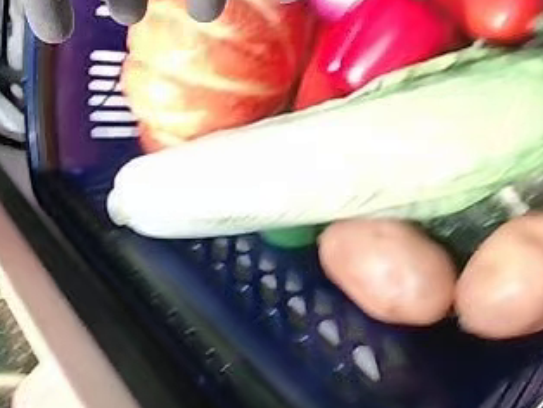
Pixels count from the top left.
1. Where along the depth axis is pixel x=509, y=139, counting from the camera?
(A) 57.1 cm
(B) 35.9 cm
B
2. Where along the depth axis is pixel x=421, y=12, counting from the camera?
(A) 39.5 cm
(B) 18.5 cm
A
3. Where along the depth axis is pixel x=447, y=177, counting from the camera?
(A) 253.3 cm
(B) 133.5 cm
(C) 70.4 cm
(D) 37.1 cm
D
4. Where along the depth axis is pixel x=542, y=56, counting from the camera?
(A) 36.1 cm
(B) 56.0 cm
A
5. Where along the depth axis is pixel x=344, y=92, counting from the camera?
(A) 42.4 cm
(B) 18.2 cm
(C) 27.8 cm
A
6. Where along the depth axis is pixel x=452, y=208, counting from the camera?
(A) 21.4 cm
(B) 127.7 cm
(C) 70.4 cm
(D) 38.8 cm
D
